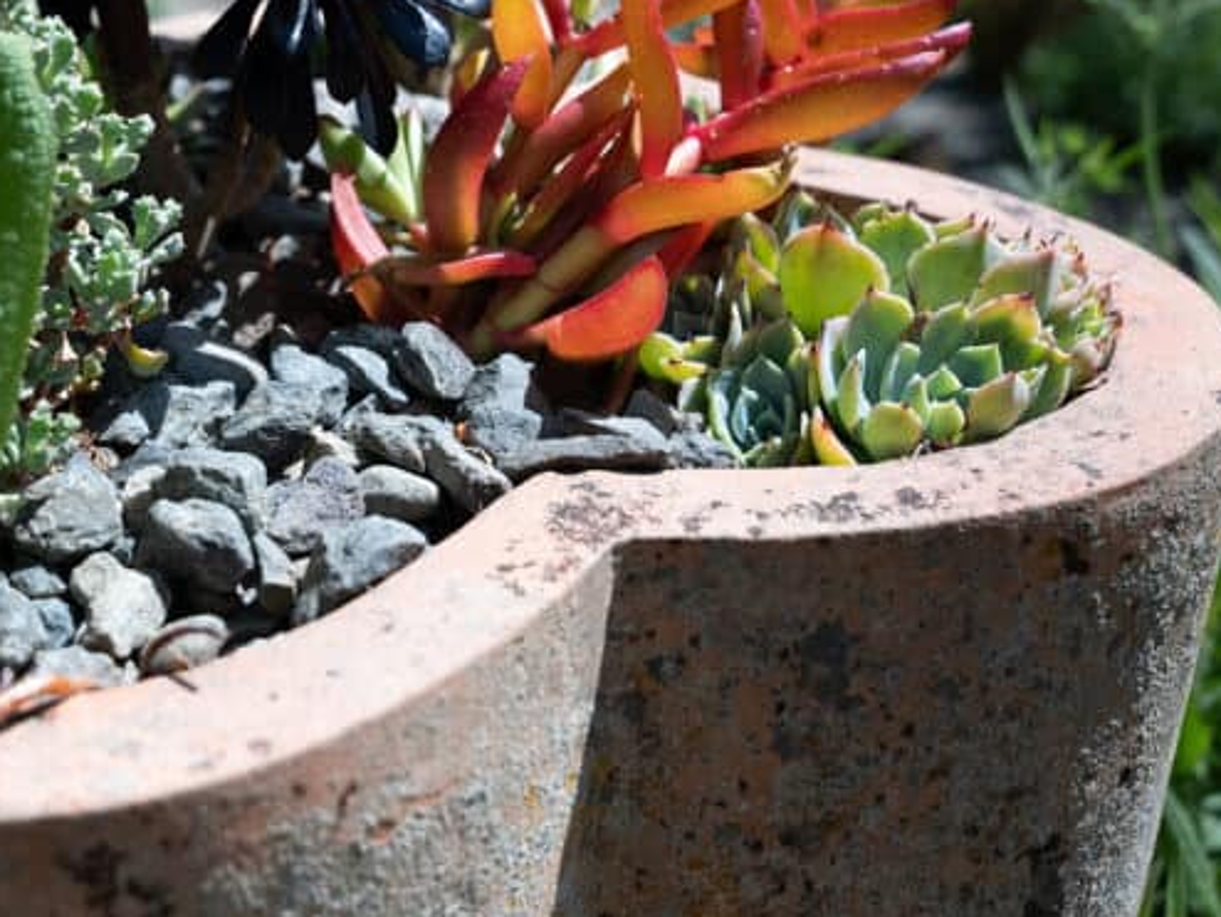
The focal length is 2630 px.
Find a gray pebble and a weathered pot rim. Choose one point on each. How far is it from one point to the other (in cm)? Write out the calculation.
Gray pebble: pixel (591, 448), depth: about 55.0 cm
Weathered pot rim: pixel (394, 619), depth: about 48.1 cm
Offset across the image: about 5.2 cm
Depth offset = 55.0 - 48.1 = 6.9 cm
Distance = sqrt(offset across the image^2 + depth offset^2) = sqrt(5.2^2 + 6.9^2) = 8.6 cm
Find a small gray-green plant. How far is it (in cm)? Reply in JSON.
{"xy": [80, 216], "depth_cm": 57.5}
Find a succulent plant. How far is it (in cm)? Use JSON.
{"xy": [638, 117], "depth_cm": 61.0}
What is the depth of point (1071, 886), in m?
0.553
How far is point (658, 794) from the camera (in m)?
0.516
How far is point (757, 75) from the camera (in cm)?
61.6
